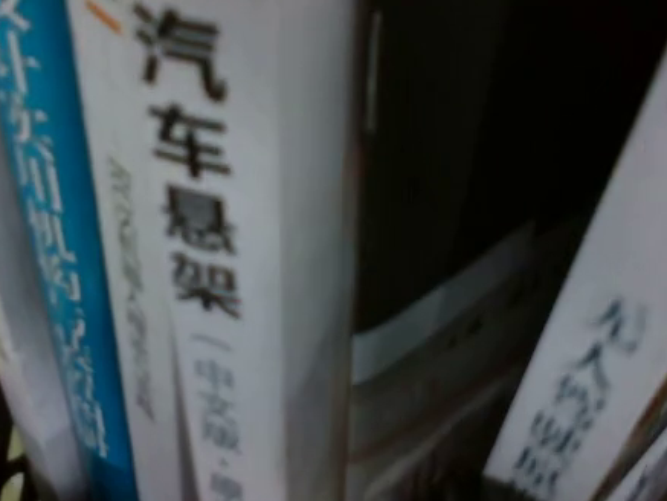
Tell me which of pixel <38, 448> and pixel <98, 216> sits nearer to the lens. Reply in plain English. Looks like pixel <98, 216>.
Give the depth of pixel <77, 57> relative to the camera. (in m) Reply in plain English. Maybe 0.11 meters.
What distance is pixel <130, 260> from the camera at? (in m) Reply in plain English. The depth is 0.13 meters.
